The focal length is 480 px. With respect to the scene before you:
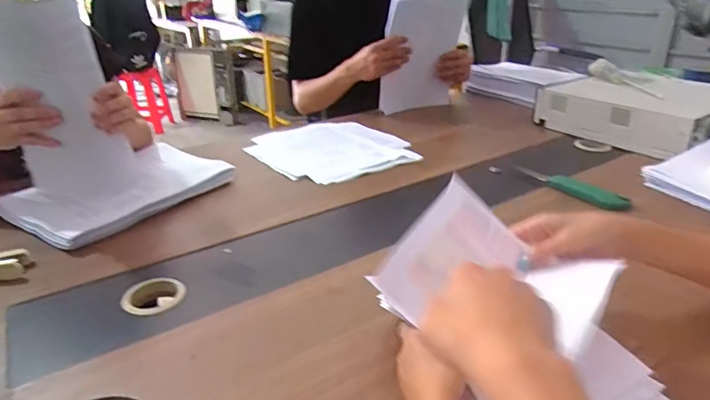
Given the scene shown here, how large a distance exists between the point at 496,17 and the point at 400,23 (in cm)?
152.1

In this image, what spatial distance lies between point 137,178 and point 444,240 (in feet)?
2.008

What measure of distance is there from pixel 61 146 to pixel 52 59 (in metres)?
0.136

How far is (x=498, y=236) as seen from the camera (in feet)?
1.697

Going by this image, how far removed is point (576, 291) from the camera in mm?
428

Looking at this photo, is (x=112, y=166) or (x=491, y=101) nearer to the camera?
(x=112, y=166)

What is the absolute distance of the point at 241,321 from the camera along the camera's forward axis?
54.8 centimetres

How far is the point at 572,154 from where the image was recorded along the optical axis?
41.93 inches

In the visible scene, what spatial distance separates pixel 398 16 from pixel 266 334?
3.072 ft

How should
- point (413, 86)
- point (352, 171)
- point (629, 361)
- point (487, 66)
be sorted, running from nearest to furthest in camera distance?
point (629, 361), point (352, 171), point (413, 86), point (487, 66)

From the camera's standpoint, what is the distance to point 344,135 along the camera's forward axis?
1.113 m

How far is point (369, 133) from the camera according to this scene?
1.114 meters

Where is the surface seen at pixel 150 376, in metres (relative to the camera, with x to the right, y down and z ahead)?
(-0.199, 0.172, 0.469)

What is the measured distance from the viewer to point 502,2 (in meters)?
2.514

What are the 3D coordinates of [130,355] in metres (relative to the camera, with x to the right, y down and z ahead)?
(-0.228, 0.158, 0.490)

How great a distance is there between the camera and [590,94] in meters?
1.110

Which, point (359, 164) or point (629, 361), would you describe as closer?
point (629, 361)

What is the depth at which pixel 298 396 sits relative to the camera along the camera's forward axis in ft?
1.489

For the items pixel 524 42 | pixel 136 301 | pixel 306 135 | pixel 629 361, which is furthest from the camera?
pixel 524 42

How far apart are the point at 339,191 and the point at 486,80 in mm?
944

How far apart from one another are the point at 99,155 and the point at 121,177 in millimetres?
52

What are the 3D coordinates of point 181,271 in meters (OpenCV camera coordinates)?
(-0.230, 0.094, 0.638)
